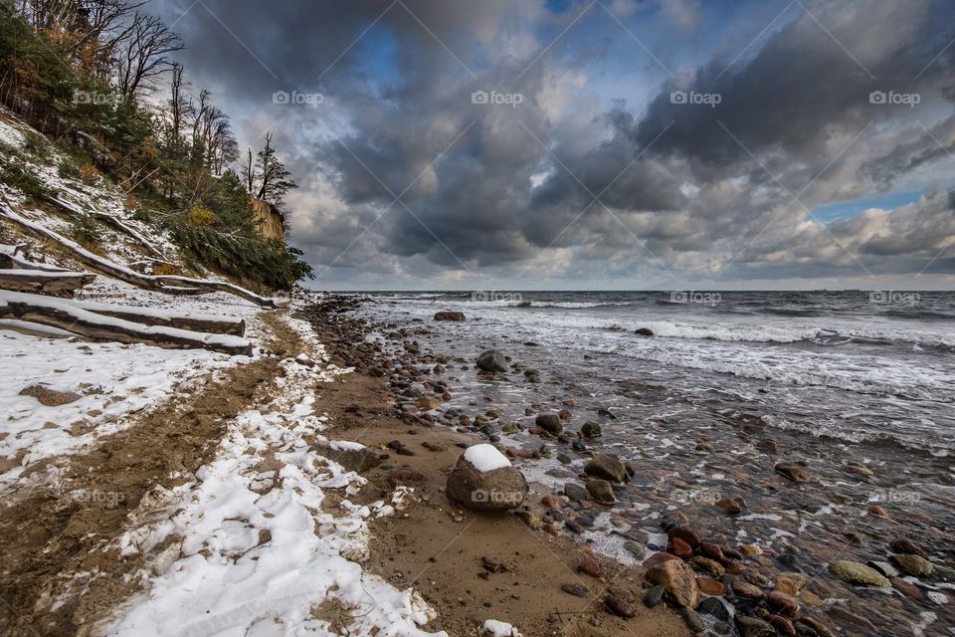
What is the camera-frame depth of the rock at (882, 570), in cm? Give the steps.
Opposite edges: (871, 560), (895, 577)
Real size across the line of sight ≈ 21.8 cm
Size in the image = sqrt((895 - 871)^2 + (577 - 560)^2) = 29 px
Focal length ≈ 380 px
Distance = focal length * real size / size in the image = 380 * 21.8 / 29 = 285.7 cm
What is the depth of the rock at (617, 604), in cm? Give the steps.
Opposite edges: (603, 600), (635, 612)
Real size across the line of sight ≈ 20.7 cm
Size in the image = sqrt((635 - 603)^2 + (612 - 600)^2) = 34 px
Distance = focal length * real size / size in the image = 380 * 20.7 / 34 = 231.4 cm
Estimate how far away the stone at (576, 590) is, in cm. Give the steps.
Opposite edges: (560, 586), (588, 592)
Real size across the line of sight ≈ 17.8 cm
Size in the image = sqrt((588 - 560)^2 + (592 - 586)^2) = 29 px
Distance = focal length * real size / size in the image = 380 * 17.8 / 29 = 233.2 cm
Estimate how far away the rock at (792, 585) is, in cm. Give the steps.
Opposite edges: (774, 583), (805, 583)
Real size across the line of sight ≈ 21.3 cm
Size in the image = 805 - 774 = 31 px
Distance = focal length * real size / size in the image = 380 * 21.3 / 31 = 261.1 cm
